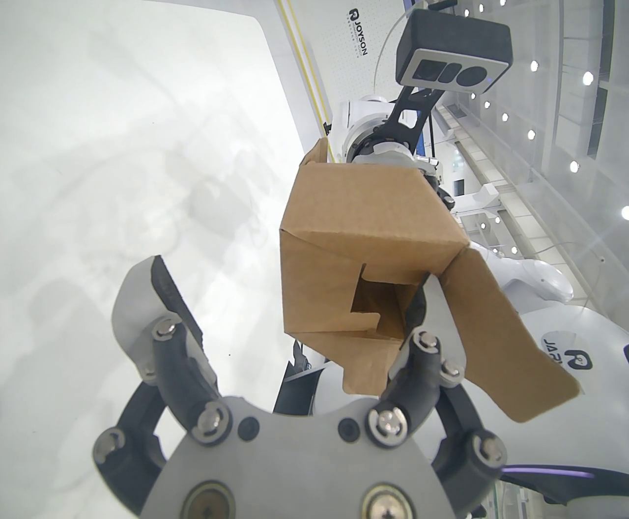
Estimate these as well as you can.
In this image, pixel column 463, row 117 is behind pixel column 474, row 275 by roughly 5.33 m.
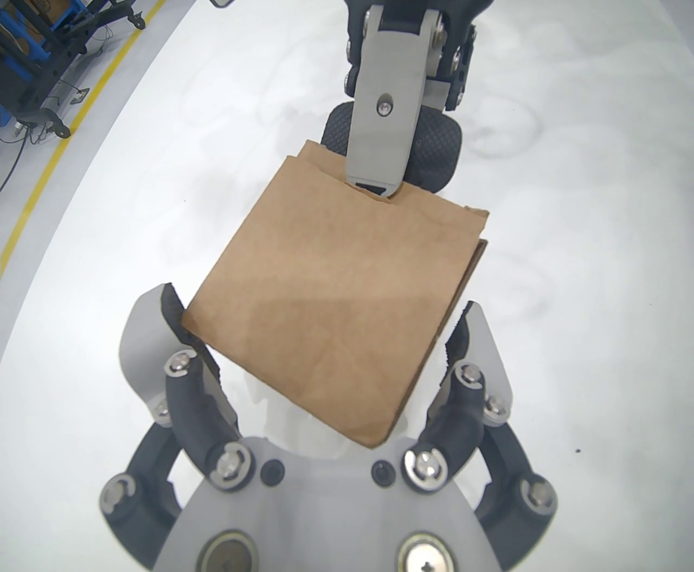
In this image, pixel column 109, row 40 is behind pixel column 396, row 62 by roughly 1.54 m.
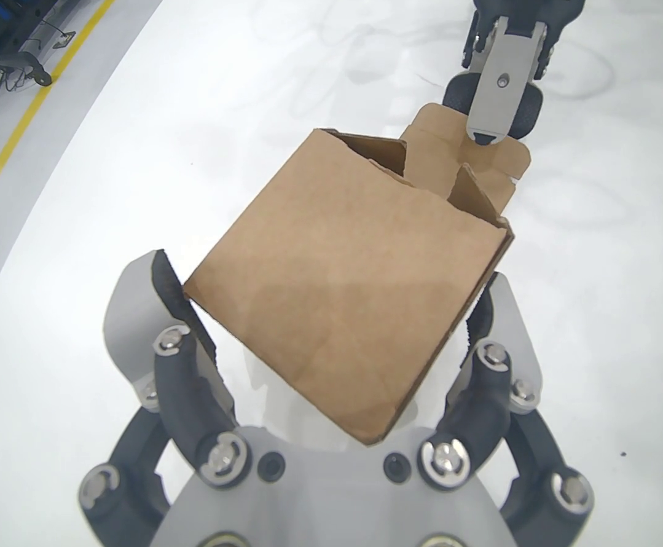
In this image, pixel column 235, row 158 is behind pixel column 602, row 277 by roughly 0.06 m.
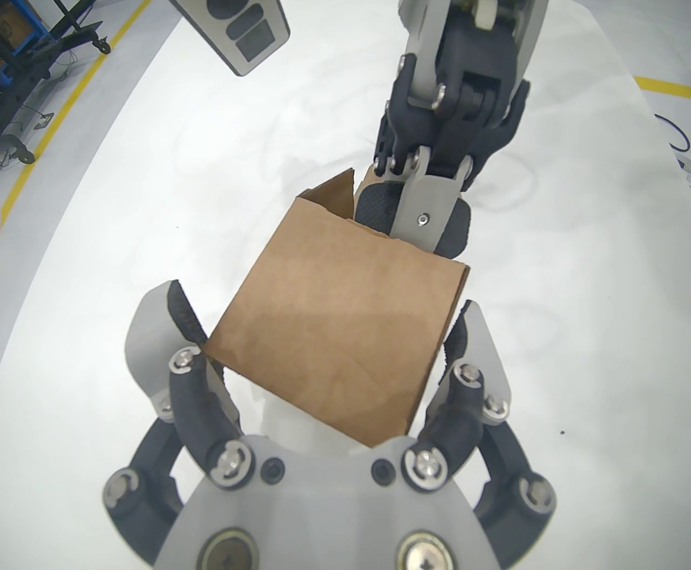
In this image, pixel column 539, row 75 is behind pixel column 442, row 192 by roughly 0.15 m.
